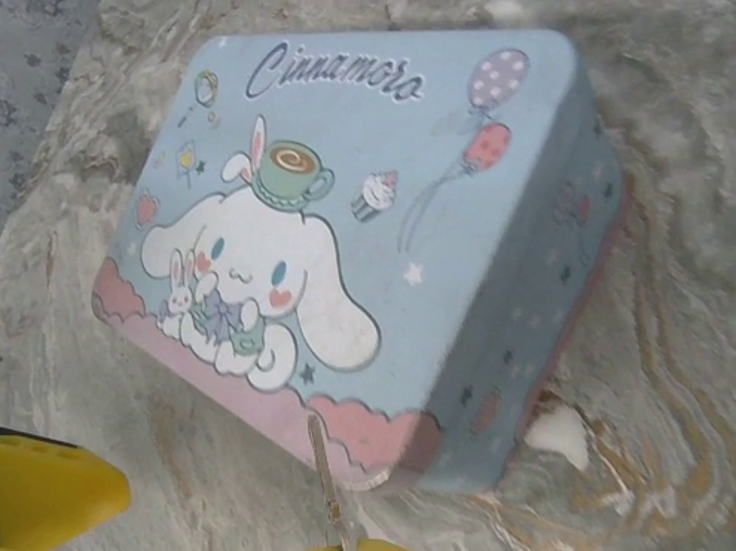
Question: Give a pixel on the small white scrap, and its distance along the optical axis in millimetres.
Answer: x=559, y=431, 194mm

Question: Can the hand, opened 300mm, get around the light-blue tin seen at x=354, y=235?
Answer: Yes

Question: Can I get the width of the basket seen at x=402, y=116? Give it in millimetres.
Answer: This photo doesn't show any basket.

